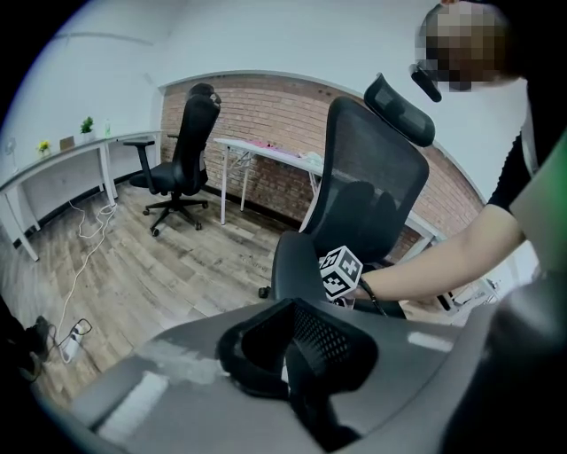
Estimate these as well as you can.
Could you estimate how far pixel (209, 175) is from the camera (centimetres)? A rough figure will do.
~148 centimeters
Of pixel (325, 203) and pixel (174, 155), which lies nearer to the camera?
pixel (325, 203)
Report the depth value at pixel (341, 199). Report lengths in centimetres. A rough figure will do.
~41 centimeters
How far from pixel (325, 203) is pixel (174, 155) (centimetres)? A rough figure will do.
~96 centimeters
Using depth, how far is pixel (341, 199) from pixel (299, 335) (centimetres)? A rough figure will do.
~41 centimeters
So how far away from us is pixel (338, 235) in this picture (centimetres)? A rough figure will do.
~47 centimeters
